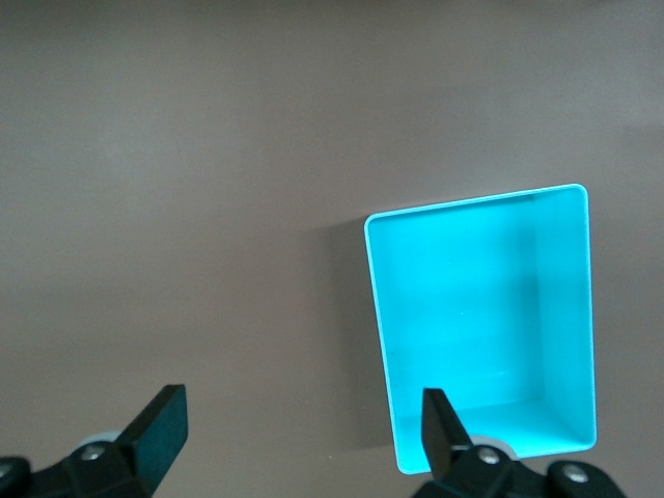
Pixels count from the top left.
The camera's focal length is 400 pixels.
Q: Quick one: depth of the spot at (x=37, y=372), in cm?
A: Roughly 56.8 cm
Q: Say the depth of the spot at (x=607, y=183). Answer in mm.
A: Roughly 520 mm
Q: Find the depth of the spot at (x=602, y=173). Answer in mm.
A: Roughly 518 mm
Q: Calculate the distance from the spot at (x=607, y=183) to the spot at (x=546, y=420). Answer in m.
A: Roughly 0.324 m
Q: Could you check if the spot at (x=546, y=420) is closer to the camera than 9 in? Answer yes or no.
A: No
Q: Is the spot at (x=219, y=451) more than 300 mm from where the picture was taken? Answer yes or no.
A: Yes
